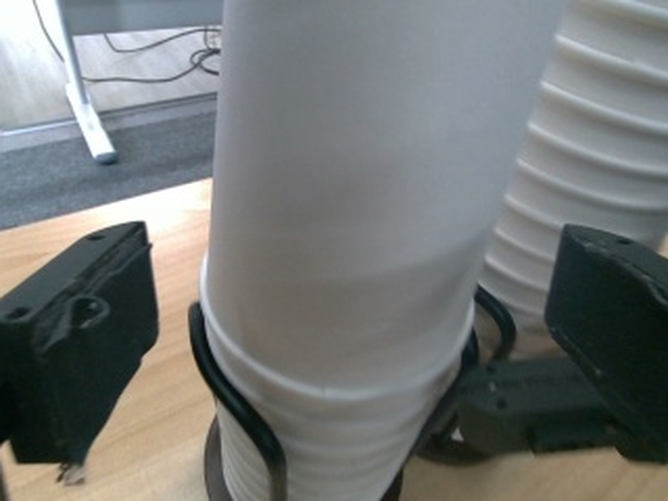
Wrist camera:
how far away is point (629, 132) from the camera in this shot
About 0.131m.
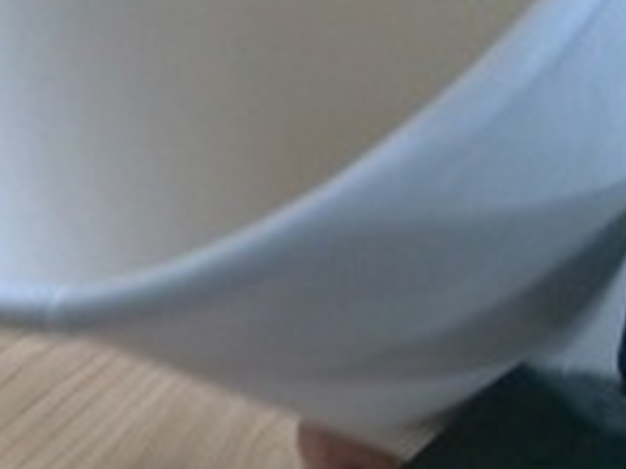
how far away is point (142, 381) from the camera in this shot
About 0.309m.
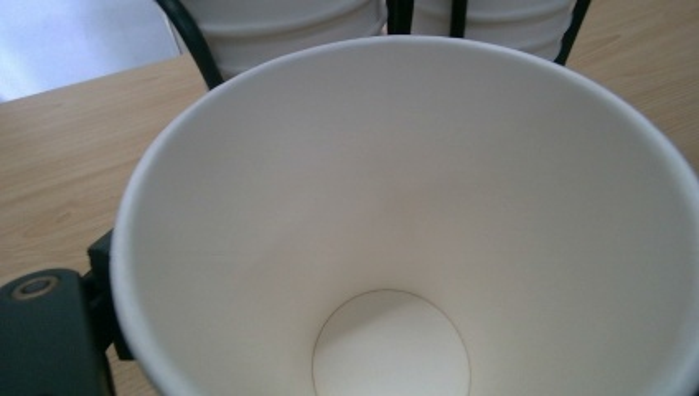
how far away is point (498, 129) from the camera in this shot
About 0.083m.
